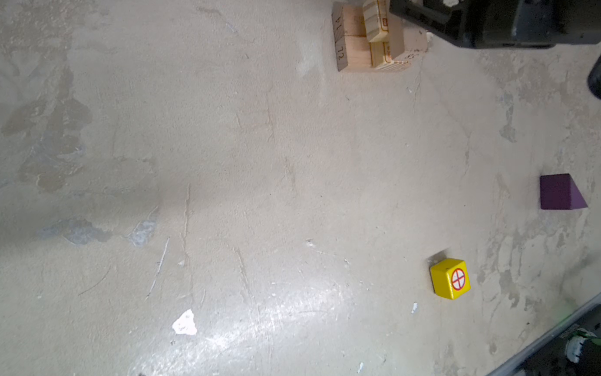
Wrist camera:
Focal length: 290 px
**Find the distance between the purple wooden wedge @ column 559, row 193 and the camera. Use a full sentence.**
The distance between the lens and the purple wooden wedge @ column 559, row 193 is 40.9 cm.

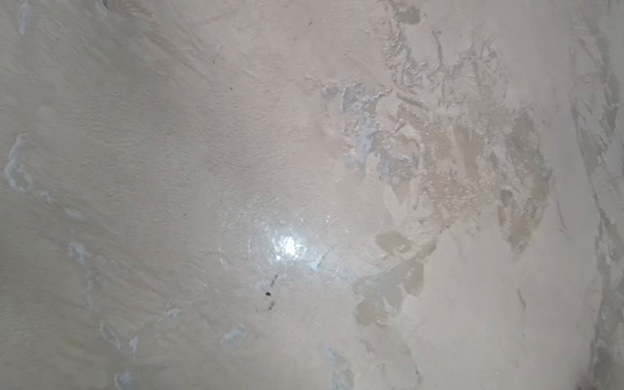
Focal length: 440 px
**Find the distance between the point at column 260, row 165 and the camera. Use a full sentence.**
The distance between the lens and the point at column 260, row 165 is 19.4 cm.

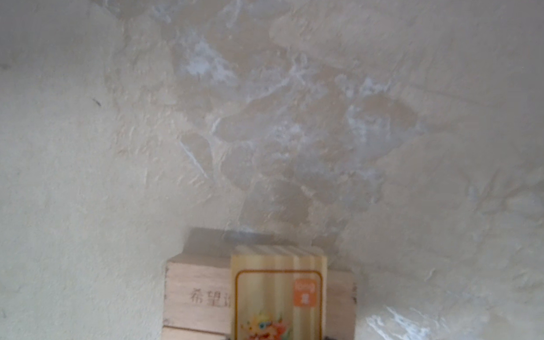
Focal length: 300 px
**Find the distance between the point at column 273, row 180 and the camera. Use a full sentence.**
The distance between the lens and the point at column 273, row 180 is 12.6 cm.

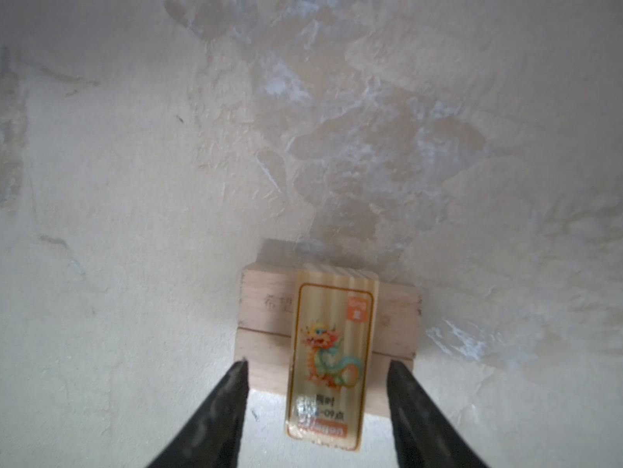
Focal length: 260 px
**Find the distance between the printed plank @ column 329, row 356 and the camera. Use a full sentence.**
The distance between the lens and the printed plank @ column 329, row 356 is 9.6 cm.

